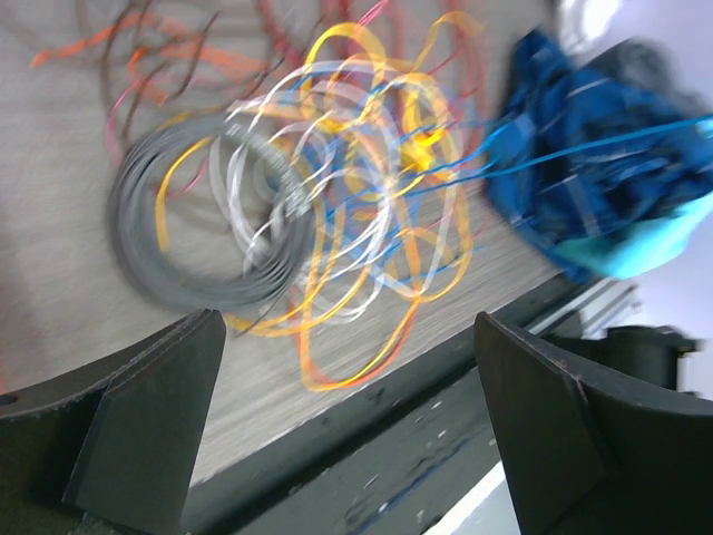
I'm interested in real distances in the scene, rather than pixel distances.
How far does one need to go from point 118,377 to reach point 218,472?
21.6cm

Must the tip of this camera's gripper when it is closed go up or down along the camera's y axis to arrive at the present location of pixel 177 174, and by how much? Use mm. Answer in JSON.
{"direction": "up", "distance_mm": 76}

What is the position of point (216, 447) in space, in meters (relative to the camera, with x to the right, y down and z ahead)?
(-0.088, 0.111, 0.272)

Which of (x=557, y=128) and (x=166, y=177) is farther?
(x=557, y=128)

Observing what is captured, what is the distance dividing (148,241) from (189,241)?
0.089 feet

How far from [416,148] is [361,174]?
7.5 cm

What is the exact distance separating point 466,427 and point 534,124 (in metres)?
0.330

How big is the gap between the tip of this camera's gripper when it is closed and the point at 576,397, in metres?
0.081

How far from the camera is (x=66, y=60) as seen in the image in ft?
0.762

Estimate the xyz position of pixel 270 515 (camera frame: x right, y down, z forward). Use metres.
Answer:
(-0.059, 0.165, 0.292)

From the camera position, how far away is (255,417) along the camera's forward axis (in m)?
0.289

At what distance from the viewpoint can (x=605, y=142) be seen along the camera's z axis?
456 mm

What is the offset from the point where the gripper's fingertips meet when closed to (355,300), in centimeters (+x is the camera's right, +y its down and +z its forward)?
(0.2, 0.6, 19.8)

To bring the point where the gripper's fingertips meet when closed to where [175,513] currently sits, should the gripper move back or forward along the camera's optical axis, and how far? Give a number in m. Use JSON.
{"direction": "back", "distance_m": 0.039}

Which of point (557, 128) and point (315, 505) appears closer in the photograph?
point (315, 505)

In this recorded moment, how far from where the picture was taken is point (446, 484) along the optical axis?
39.9 cm

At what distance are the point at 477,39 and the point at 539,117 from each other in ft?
0.358

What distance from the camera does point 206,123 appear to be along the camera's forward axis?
0.861 ft

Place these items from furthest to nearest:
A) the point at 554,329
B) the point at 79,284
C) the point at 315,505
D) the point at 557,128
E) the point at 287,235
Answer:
the point at 554,329 > the point at 557,128 > the point at 315,505 > the point at 287,235 > the point at 79,284

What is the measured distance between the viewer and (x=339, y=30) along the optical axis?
13.42 inches

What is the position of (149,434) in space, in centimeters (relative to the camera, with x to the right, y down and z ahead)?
(-4.6, 3.6, 9.6)

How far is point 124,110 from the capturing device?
9.78 inches

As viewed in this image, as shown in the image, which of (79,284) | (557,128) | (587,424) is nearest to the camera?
(587,424)

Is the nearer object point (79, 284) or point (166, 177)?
point (79, 284)

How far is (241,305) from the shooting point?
27.0 cm

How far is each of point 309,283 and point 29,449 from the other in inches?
10.06

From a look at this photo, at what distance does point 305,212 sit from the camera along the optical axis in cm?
29.4
